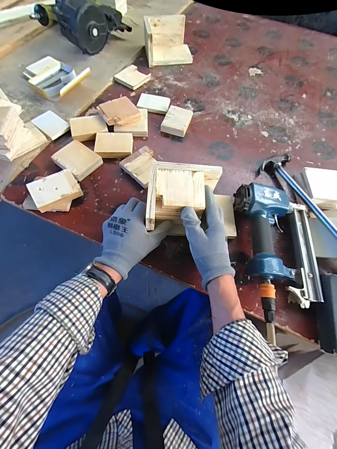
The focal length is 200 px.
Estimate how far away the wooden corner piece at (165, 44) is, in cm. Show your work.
Edge pixels: (168, 15), (168, 65)
Physical size ≈ 17.5 cm
Size in the image = 65 - 15 = 50 px
Distance from the camera = focal length × physical size / size in the image = 200 × 17.5 / 50 = 70.0 cm
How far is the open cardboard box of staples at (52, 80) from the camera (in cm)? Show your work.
Edge pixels: (48, 98), (87, 67)
Physical size ≈ 15.1 cm
Size in the image = √((87 - 48)² + (98 - 67)²) = 50 px
Distance from the camera = focal length × physical size / size in the image = 200 × 15.1 / 50 = 60.4 cm
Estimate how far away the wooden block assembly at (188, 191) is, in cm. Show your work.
Edge pixels: (149, 174), (221, 174)
Physical size ≈ 14.3 cm
Size in the image = 221 - 149 = 72 px
Distance from the camera = focal length × physical size / size in the image = 200 × 14.3 / 72 = 39.7 cm
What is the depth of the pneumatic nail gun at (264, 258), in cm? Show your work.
Edge pixels: (277, 188), (301, 308)
Physical size ≈ 24.9 cm
Size in the image = √((301 - 277)² + (308 - 188)²) = 122 px
Distance from the camera = focal length × physical size / size in the image = 200 × 24.9 / 122 = 40.8 cm
